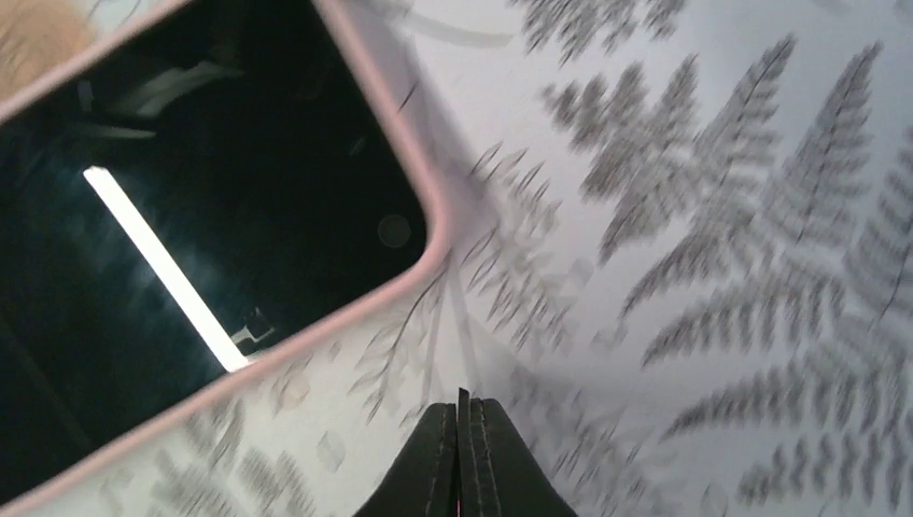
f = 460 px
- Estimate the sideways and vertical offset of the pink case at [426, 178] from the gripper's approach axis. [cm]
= left 1.0, up 4.4
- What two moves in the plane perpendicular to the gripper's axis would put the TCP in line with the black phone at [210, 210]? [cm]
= left 6.0, up 3.7
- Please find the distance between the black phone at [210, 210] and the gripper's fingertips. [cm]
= 7.6
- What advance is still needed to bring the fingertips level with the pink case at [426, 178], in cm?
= 3.0
